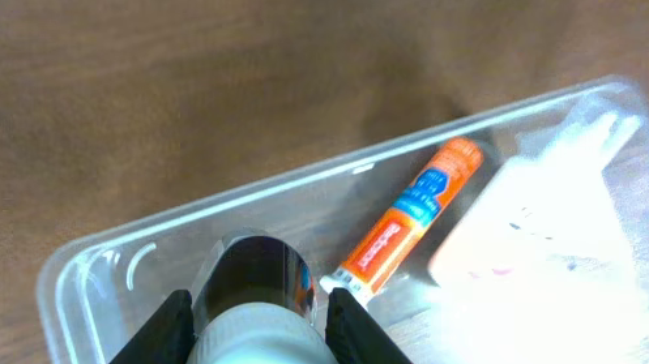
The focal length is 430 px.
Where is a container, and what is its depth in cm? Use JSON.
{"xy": [111, 274], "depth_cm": 26.2}
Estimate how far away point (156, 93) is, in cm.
28.1
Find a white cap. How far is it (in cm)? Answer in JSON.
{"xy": [261, 355], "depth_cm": 7.0}
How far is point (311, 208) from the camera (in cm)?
29.1
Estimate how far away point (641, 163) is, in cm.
35.0
